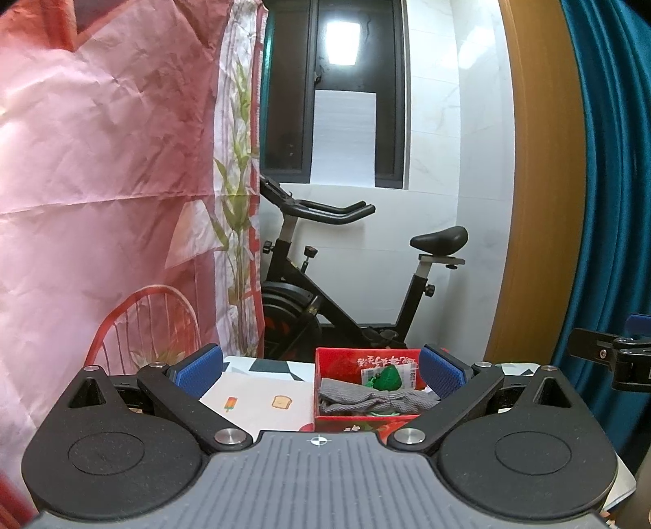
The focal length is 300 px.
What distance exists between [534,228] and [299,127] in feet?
4.101

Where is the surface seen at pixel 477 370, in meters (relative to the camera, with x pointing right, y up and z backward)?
(0.055, -0.033, -0.091)

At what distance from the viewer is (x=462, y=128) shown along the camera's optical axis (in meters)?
1.268

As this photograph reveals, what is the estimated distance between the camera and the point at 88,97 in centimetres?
23.5

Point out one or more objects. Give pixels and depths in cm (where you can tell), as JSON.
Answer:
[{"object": "grey cloth", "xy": [374, 401], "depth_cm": 51.9}, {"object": "pink printed backdrop", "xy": [102, 182], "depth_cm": 30.2}, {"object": "red box", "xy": [338, 360], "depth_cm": 65.4}, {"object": "teal curtain", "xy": [610, 182]}, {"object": "black exercise bike", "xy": [329, 307], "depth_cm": 126.9}, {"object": "white cover", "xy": [261, 395], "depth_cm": 66.6}]

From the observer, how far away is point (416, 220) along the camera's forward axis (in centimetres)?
142.8

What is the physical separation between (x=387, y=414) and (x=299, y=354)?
2.694ft

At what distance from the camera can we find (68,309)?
10.20 inches

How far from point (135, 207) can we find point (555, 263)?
1.191 meters

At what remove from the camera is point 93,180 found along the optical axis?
0.934 ft

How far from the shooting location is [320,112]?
1456 millimetres

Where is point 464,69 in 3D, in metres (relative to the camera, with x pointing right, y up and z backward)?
(0.716, 1.020, -1.130)

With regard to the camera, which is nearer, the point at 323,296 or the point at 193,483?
the point at 193,483

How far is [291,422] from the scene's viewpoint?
58.3 centimetres

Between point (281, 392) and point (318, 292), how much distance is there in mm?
617

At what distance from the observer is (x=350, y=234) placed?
4.801 feet

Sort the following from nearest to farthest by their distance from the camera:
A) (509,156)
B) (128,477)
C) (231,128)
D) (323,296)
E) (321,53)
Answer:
(128,477) < (231,128) < (509,156) < (323,296) < (321,53)

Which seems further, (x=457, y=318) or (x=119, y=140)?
(x=457, y=318)
